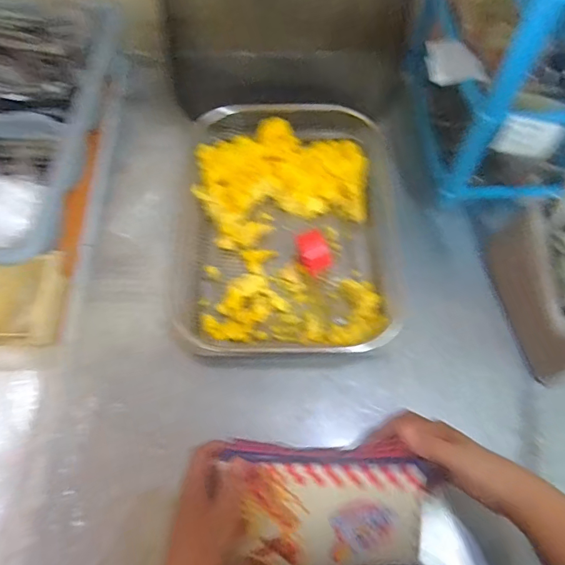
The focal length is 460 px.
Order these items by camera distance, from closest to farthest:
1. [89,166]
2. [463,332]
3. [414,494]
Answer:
[414,494] → [463,332] → [89,166]

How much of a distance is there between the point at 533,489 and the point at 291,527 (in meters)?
0.207

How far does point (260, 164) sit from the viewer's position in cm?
64.9

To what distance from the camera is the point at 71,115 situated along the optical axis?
2.178ft

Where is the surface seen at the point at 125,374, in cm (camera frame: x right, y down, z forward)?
(-18.9, 10.9, 55.7)

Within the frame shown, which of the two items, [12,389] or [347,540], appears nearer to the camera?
[347,540]

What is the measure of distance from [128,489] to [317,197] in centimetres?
42.7

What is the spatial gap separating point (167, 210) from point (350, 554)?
1.523ft

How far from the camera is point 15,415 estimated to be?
518 millimetres

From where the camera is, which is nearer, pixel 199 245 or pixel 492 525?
pixel 492 525

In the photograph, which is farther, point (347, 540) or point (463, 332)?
point (463, 332)

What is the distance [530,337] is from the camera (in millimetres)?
548

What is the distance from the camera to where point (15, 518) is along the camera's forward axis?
0.486 m

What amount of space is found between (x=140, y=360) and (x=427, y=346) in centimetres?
35.3

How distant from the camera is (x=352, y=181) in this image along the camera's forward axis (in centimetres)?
63.4

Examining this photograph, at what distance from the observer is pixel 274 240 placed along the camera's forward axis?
2.060ft

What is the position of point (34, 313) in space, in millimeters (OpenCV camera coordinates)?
(-301, 37, 557)

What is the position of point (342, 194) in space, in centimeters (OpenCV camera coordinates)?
(8.4, -12.3, 63.1)

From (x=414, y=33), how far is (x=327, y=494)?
597mm

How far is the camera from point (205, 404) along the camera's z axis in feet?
1.778

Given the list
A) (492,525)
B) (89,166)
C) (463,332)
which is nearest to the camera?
(492,525)

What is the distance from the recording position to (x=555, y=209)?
53.6 centimetres

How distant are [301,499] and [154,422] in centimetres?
20.4
